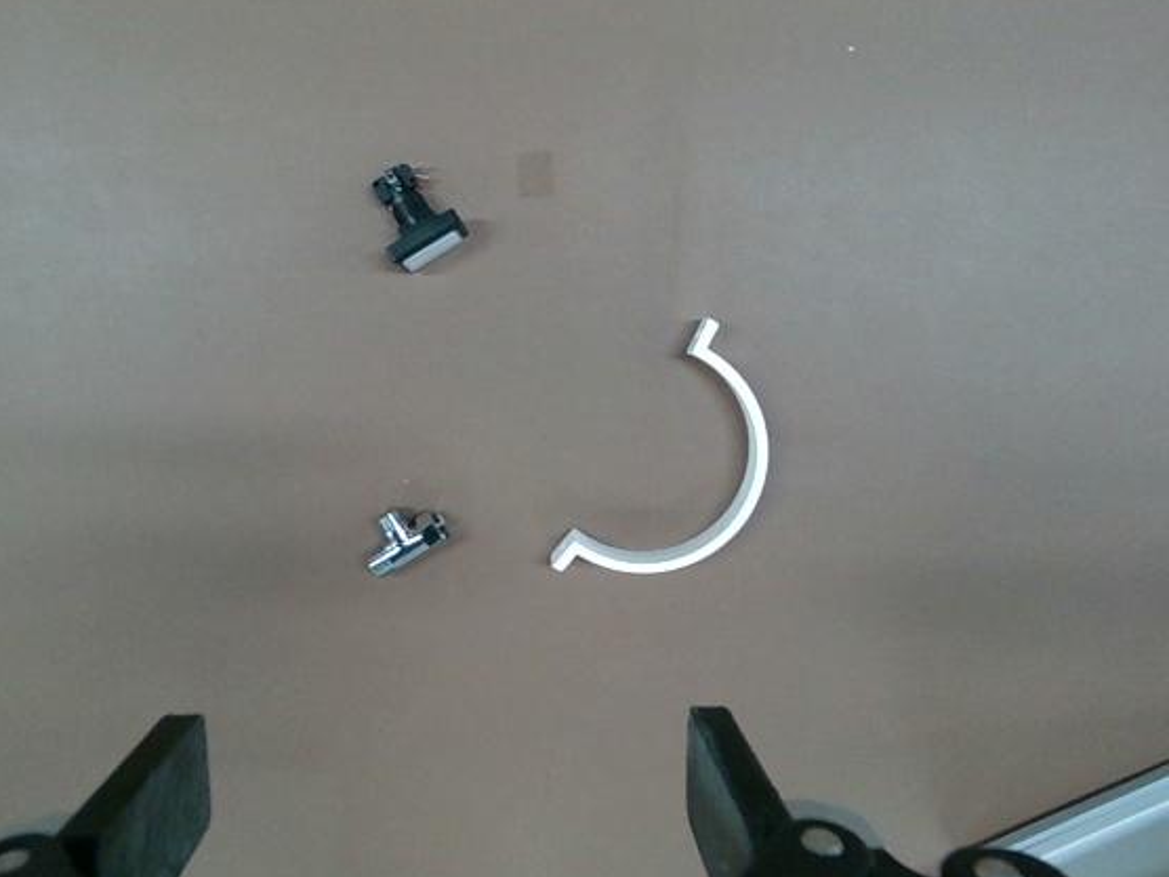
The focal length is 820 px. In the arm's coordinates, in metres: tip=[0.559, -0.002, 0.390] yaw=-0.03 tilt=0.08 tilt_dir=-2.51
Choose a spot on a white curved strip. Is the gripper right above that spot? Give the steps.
White curved strip: pixel (633, 560)
Going straight down, the gripper lands at: (523, 433)
Error right in the image ≈ 0.074 m
Error up in the image ≈ -0.087 m
Image right, in the arm's axes = (cos(yaw), sin(yaw)) = (cos(-0.03), sin(-0.03)) = (1.000, -0.030)
Image up, in the arm's axes = (-sin(yaw), cos(yaw)) = (0.030, 1.000)
Move = error right * image right + error up * image up = 0.074 * (1.000, -0.030) + (-0.087) * (0.030, 1.000) = (0.071, -0.089) m
Target = tip + move = (0.559, -0.002) + (0.071, -0.089) = (0.630, -0.091) m
Distance to move = sqrt(0.071^2 + (-0.089)^2) = 0.114 m
Lined up (within 0.02 m)? 0.114 >= 0.02, so no
